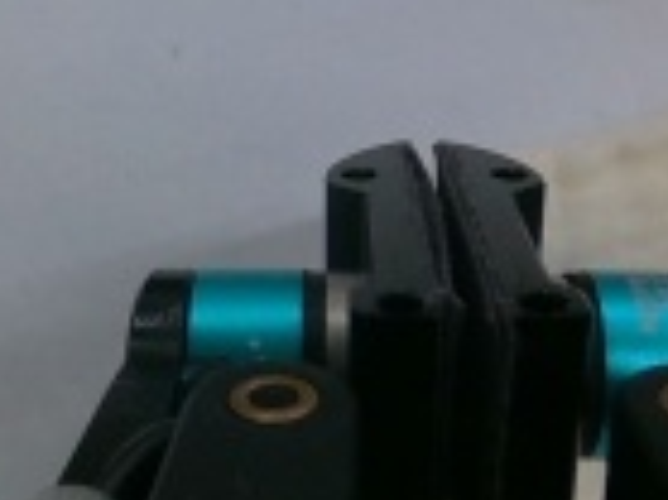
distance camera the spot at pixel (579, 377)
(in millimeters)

About 73 millimeters from the camera.

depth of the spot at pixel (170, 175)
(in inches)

About 5.4 inches from the camera.

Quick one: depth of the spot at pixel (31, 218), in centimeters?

The spot at pixel (31, 218) sits about 13.0 centimeters away.

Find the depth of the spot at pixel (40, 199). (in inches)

The spot at pixel (40, 199) sits about 5.2 inches away.

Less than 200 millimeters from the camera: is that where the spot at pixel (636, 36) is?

yes

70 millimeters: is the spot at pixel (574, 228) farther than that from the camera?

yes

